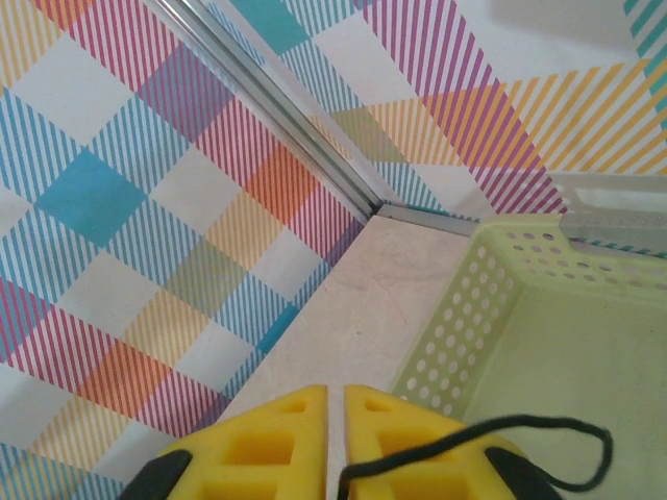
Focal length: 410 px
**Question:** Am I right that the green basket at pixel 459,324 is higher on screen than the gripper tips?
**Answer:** Yes

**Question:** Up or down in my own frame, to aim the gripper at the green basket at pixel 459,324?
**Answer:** Down

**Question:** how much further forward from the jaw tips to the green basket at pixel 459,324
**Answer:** 7.7 in

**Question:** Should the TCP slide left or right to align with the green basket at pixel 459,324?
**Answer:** Right

